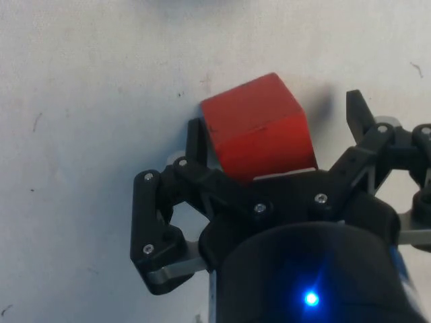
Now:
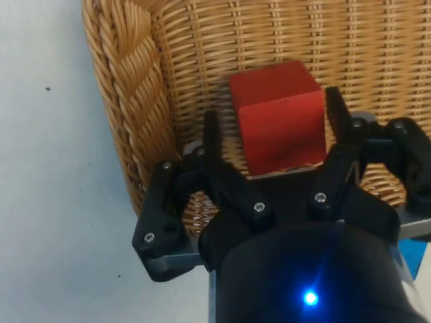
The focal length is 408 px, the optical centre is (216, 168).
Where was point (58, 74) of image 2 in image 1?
out of view
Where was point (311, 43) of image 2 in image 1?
out of view
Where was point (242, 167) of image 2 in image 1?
out of view
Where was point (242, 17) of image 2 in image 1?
out of view
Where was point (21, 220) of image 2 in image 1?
out of view
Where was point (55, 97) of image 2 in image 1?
out of view
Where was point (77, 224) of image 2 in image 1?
out of view
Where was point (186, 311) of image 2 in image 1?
out of view
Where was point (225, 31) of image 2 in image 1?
out of view
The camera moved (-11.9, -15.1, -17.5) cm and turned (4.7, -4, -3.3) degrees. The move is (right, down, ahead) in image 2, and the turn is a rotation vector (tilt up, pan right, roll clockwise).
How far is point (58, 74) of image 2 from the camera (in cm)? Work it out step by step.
In image 1: out of view, so can't triangulate
Depth by eye ≈ 27.9 cm
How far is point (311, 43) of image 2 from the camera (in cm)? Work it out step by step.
In image 1: out of view, so can't triangulate
Depth by eye ≈ 26.9 cm
